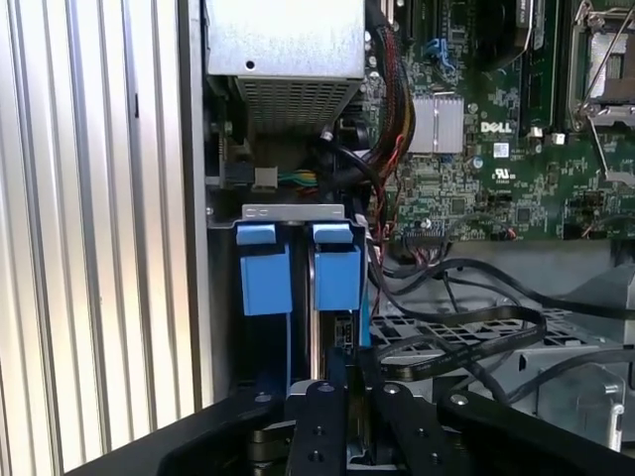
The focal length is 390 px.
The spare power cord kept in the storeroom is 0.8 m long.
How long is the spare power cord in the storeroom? 0.8 m
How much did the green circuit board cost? The photo doesn't show what the board cost.
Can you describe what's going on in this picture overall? The inside of an opened computer is seen from above, with a green circuit board, a metal box with a perforated side, bundles of cables and blue plastic parts. A dark gripper reaches in from the bottom edge. Ridged, silvery metal runs down the left side.
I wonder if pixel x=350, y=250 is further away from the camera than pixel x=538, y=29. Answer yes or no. no
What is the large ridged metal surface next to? The open computer case
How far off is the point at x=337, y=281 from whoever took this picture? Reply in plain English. 174 millimeters or so.
